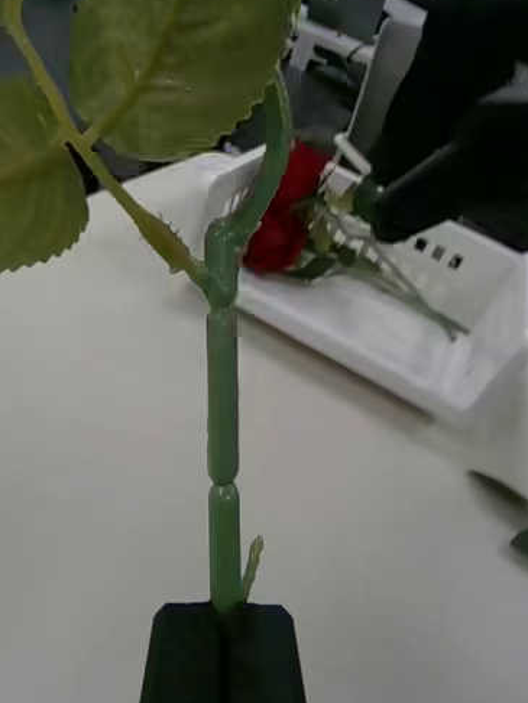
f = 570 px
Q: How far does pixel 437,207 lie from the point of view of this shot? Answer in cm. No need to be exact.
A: 25 cm
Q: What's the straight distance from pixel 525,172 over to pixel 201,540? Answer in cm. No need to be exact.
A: 30 cm
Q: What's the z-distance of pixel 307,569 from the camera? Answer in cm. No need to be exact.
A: 41 cm
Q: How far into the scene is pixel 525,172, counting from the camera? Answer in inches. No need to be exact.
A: 10 in
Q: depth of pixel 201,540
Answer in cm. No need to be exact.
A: 40 cm
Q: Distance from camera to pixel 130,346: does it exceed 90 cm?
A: no
